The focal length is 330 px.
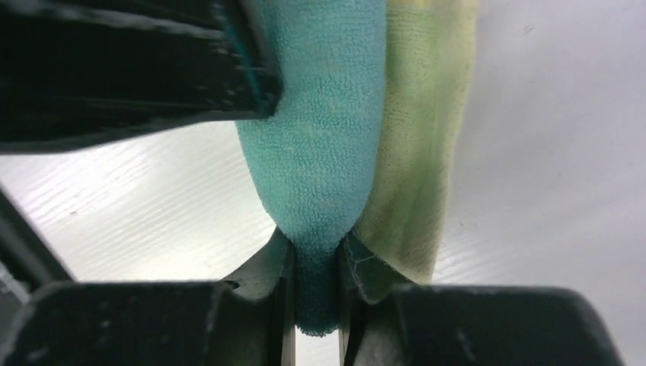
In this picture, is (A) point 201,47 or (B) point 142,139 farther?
(B) point 142,139

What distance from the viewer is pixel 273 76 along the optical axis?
0.315ft

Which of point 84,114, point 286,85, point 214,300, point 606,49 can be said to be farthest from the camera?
point 606,49

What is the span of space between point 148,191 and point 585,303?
195 mm

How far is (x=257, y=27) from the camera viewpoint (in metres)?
0.085

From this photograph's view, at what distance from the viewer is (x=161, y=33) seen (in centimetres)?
6.8

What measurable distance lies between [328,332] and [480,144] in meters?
0.101

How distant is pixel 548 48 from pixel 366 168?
0.091m

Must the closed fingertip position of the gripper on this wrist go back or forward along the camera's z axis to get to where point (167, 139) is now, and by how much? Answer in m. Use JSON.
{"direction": "forward", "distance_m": 0.022}

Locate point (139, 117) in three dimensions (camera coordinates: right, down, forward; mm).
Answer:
(-40, -15, 72)

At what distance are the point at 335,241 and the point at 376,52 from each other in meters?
0.062

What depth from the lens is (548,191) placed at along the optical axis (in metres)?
0.145

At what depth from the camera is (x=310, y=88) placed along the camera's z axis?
0.328 feet

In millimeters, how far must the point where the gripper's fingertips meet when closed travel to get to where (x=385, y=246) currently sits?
33

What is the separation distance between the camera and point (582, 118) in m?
0.135

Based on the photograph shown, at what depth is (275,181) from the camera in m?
0.107

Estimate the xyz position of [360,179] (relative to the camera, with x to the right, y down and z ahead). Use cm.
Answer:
(1.3, -0.2, 11.1)

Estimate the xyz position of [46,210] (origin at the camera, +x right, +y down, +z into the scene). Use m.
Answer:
(-0.170, 0.016, 0.202)

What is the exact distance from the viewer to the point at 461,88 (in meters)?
0.134

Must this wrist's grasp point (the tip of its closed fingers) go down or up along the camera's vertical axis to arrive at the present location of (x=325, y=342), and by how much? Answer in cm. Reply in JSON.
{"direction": "down", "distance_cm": 7.6}

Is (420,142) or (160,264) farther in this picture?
(160,264)

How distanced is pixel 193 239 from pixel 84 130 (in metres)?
0.134

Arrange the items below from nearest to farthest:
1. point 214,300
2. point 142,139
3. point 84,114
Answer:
point 214,300 → point 84,114 → point 142,139

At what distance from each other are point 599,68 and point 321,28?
0.114 metres

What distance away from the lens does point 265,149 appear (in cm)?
10.6

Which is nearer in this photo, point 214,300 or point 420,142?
point 214,300

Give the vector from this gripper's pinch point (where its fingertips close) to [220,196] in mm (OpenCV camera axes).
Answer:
(-52, -10, 26)
